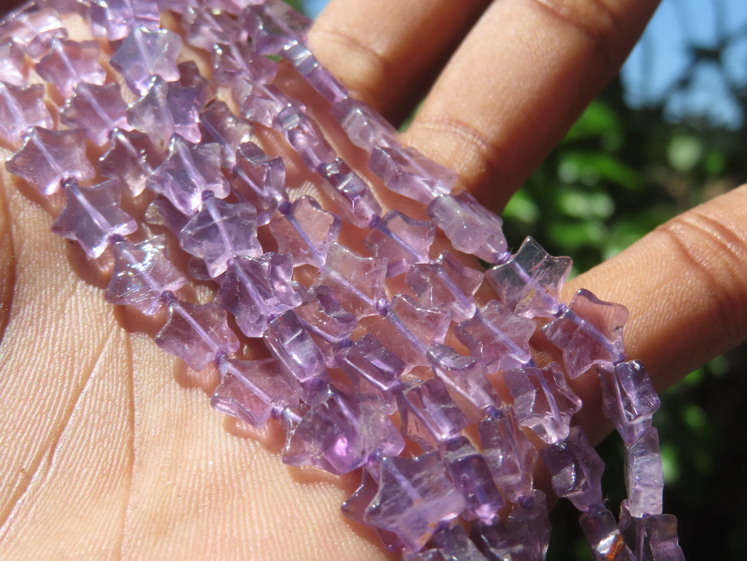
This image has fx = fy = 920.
The true width of the translucent crystal bead at pixel (51, 159) is 0.01 meters.
